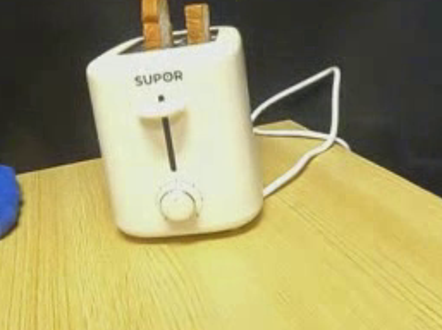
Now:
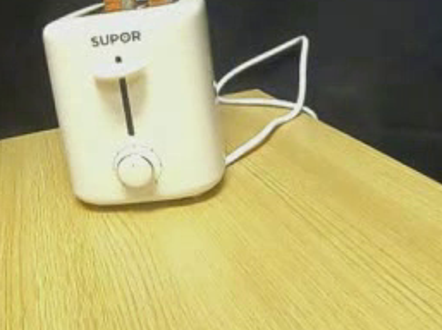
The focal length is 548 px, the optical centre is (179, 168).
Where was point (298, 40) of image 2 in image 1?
[330, 71]
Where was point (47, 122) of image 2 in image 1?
[87, 155]
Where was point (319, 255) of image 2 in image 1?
[355, 285]
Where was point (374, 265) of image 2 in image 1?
[408, 295]
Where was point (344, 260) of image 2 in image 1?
[380, 290]
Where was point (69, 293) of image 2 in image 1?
[117, 322]
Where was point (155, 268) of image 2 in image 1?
[199, 299]
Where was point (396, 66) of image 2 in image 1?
[426, 94]
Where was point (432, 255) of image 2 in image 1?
out of view
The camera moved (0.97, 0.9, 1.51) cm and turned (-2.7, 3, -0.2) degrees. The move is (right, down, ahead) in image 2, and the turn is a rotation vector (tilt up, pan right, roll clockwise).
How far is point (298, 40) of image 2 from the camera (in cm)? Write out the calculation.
In image 1: (330, 71)
Lens distortion: too large to triangulate
Depth ≈ 69.0 cm
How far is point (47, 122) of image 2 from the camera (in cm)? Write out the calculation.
In image 1: (87, 155)
Lens distortion: too large to triangulate
Depth ≈ 65.7 cm
